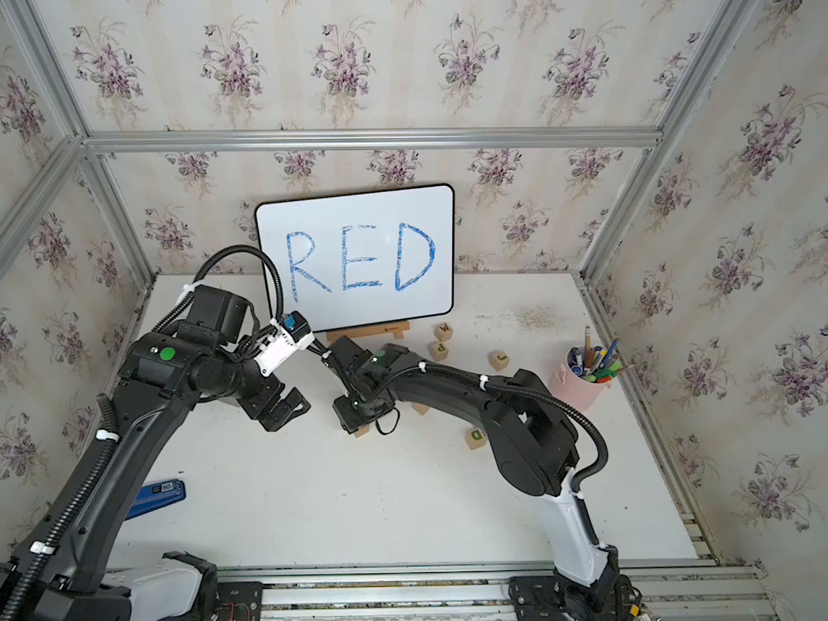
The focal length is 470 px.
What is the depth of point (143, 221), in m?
1.130
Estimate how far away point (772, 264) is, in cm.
76.1
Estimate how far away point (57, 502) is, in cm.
40.4
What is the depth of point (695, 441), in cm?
91.9
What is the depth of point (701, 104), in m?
0.895
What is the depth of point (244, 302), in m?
0.581
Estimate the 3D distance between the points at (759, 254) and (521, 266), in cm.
53.7
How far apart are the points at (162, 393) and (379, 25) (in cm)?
75.4
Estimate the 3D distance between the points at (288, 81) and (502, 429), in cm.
76.3
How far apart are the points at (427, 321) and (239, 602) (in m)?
0.664
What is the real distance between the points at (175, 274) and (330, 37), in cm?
70.9
